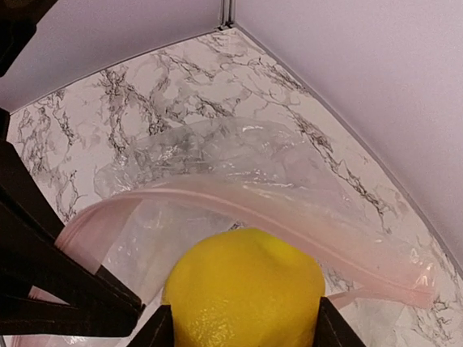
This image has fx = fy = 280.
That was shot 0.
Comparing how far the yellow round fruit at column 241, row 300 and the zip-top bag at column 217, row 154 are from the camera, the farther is the zip-top bag.
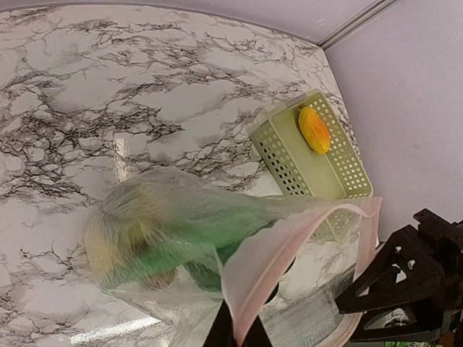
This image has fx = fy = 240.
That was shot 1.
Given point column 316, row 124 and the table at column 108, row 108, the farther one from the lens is point column 316, row 124.
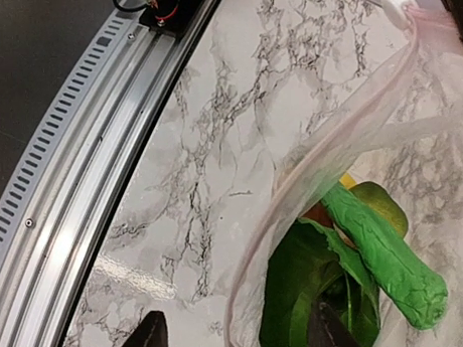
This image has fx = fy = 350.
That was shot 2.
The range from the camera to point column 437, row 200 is 42.6 centimeters.
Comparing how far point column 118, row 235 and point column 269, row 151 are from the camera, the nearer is point column 118, row 235.
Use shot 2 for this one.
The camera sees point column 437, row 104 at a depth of 48.1 centimeters.
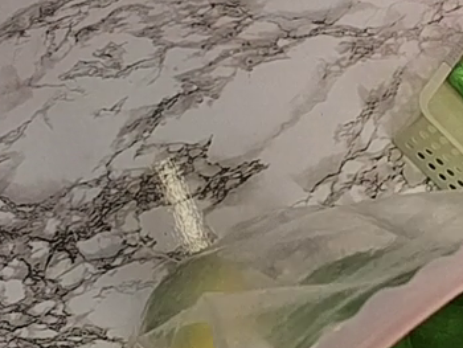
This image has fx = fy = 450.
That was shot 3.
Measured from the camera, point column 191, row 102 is 42.0 centimeters away.
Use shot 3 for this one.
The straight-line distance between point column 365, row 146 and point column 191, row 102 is 17.4 centimeters.
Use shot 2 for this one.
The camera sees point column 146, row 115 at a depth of 40.5 centimeters.
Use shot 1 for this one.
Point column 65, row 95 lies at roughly 32.5 centimeters from the camera.
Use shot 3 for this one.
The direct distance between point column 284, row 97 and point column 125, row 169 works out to 16.8 centimeters.
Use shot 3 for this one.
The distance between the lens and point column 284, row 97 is 43.1 centimeters.
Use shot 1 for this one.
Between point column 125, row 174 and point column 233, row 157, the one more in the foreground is point column 125, row 174.
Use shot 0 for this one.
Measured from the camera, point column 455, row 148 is 33.6 centimeters away.
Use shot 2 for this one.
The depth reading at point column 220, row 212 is 38.1 centimeters.
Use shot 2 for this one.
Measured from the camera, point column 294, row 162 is 41.2 centimeters away.
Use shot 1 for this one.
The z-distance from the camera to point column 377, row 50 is 61.6 centimeters.
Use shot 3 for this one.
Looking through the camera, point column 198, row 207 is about 39.1 centimeters away.
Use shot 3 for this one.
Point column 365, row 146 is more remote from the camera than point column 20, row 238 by 5.8 centimeters.
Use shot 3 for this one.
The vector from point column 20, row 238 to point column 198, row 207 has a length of 16.3 centimeters.
